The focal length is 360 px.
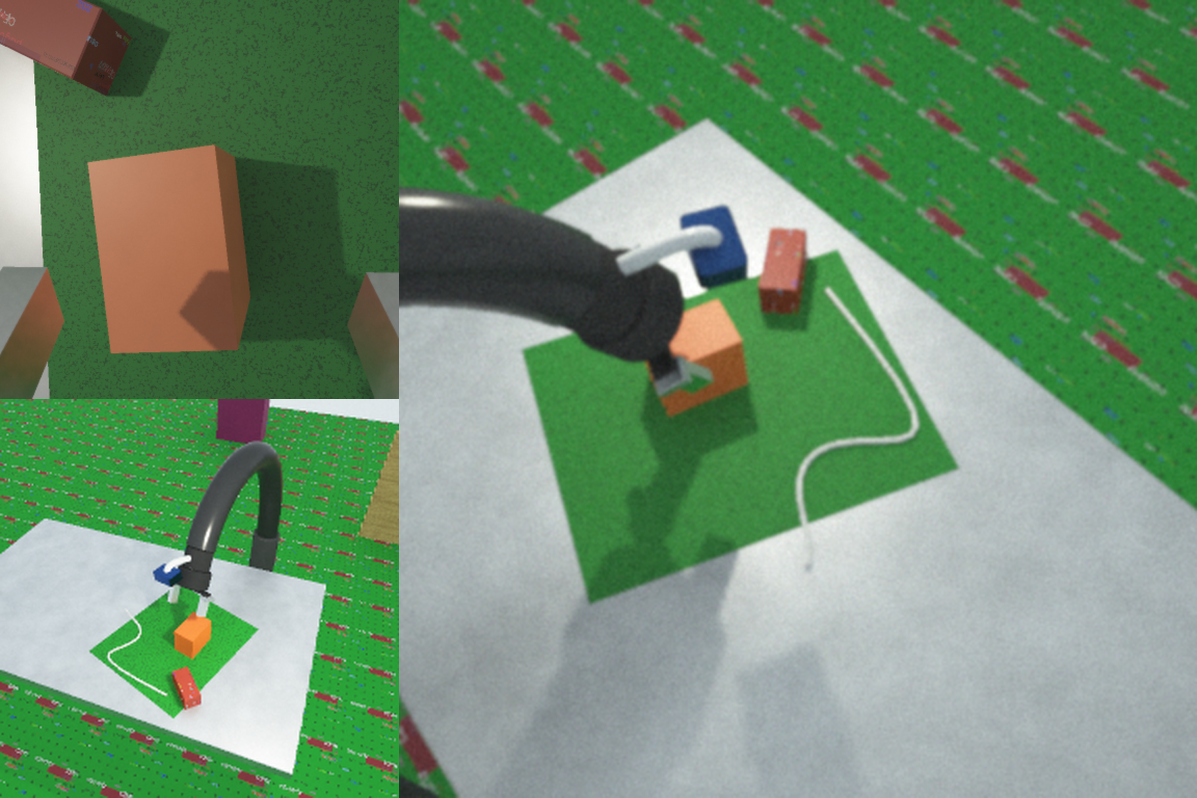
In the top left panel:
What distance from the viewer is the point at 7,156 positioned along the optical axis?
23.3cm

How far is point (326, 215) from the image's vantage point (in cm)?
19.2

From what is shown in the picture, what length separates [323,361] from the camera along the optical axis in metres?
0.20

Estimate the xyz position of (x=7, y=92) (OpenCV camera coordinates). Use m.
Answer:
(-0.122, -0.068, 0.231)

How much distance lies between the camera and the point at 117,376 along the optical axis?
22.3cm

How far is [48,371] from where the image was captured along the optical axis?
0.23 meters

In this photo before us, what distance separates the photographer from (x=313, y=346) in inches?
7.76

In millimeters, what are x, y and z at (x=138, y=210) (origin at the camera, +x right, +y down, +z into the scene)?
(-24, 4, 145)

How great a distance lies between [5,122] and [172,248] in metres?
0.16

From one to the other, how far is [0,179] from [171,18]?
0.483 ft

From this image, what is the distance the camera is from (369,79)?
7.28 inches

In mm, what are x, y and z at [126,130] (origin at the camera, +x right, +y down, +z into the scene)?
(-44, -41, 215)

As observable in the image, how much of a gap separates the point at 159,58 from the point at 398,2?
129 millimetres

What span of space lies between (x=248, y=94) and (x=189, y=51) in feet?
0.14

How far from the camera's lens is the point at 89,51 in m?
0.18

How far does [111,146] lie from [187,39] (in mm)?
76

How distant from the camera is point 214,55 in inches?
7.93
